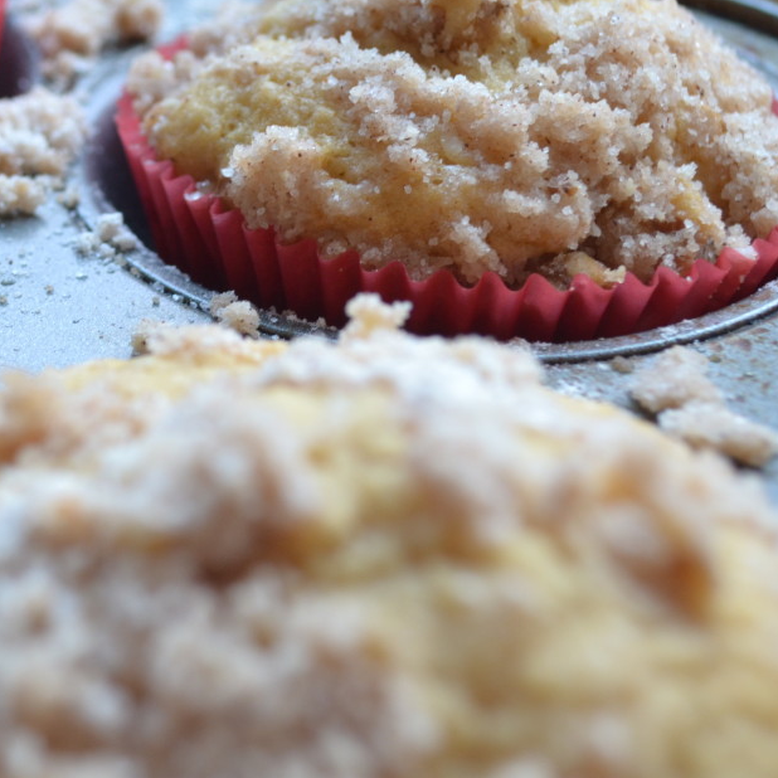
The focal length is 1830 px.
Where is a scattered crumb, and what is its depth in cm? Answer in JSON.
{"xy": [700, 409], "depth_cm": 16.3}
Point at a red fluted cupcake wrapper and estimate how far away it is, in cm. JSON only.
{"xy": [432, 296], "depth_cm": 17.6}
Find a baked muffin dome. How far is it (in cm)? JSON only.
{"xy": [480, 102], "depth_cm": 17.7}
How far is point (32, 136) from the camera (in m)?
0.206
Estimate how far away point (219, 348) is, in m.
0.159
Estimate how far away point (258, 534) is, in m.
0.131
